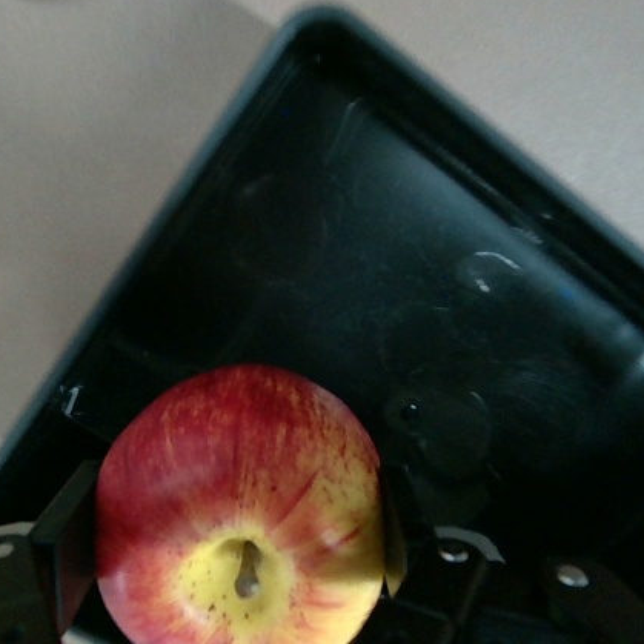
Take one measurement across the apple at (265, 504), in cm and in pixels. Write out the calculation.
Actual size ≈ 6.5 cm
Edges: (96, 504), (380, 504)
Apparent size = 380 − 96 = 284 px
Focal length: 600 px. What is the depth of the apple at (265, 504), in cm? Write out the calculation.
Depth = focal length × actual size / apparent size = 600 × 6.5 / 284 = 13.7 cm
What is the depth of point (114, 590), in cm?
13.2
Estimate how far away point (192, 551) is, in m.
0.128
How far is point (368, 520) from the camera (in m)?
0.132
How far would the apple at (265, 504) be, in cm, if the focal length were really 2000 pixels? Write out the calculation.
Depth = focal length × actual size / apparent size = 2000 × 6.5 / 284 = 45.8 cm
